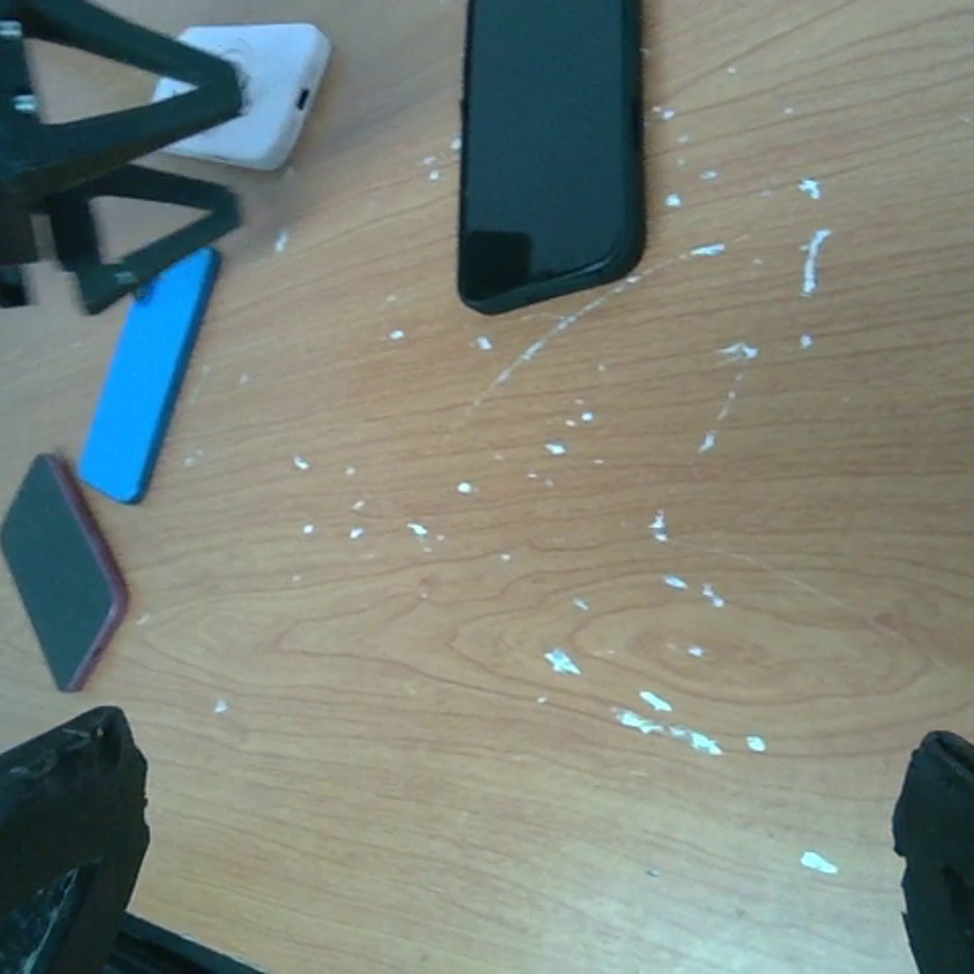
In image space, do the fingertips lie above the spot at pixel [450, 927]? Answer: yes
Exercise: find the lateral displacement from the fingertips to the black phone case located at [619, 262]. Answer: 3.1 centimeters to the right
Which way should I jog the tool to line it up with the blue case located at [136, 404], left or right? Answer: left
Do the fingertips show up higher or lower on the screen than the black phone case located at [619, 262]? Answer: lower
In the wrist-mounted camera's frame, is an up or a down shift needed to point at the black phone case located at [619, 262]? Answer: up
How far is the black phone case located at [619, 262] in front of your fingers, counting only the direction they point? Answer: 19.7 centimeters
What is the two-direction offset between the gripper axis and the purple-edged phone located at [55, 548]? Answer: 26.8 centimeters to the left, then 17.0 centimeters down
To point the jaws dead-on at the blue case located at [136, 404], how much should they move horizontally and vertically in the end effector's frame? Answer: 21.1 centimeters to the left, then 8.9 centimeters down
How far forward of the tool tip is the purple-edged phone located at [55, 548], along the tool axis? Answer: 31.0 centimeters
